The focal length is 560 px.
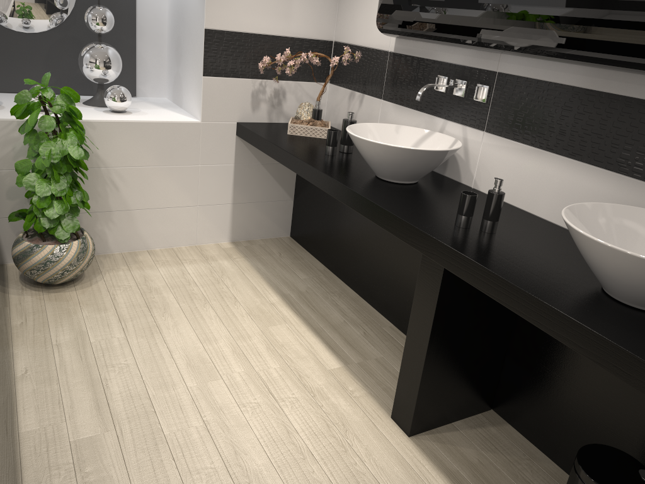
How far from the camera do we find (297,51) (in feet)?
12.0

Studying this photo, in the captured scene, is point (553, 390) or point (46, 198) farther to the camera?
point (46, 198)

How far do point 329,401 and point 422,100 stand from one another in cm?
164

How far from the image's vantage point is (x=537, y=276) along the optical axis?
1.80m

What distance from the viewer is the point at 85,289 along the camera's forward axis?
308 cm

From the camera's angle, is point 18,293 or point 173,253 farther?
point 173,253

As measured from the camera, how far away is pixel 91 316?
2830 millimetres

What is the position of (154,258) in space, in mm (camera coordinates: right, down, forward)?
(-1068, 222, 3539)

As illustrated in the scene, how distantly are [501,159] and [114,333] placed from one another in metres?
2.02

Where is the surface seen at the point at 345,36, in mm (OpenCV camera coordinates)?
(150, -1214, 3631)

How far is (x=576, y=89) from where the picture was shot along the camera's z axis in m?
2.22

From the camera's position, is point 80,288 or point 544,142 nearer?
point 544,142

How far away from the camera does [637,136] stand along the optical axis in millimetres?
2020

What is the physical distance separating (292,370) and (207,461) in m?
0.66

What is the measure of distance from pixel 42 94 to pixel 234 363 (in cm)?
166

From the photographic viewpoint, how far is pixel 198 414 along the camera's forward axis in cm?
225

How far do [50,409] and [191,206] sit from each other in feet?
5.69

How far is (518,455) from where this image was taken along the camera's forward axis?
2.24 m

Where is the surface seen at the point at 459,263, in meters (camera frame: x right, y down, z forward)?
(0.47, 0.14, 1.92)

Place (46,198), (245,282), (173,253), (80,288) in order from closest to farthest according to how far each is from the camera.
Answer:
1. (46,198)
2. (80,288)
3. (245,282)
4. (173,253)

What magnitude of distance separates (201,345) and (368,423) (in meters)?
0.90

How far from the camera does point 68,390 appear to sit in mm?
2295

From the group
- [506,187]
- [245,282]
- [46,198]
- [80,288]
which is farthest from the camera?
[245,282]
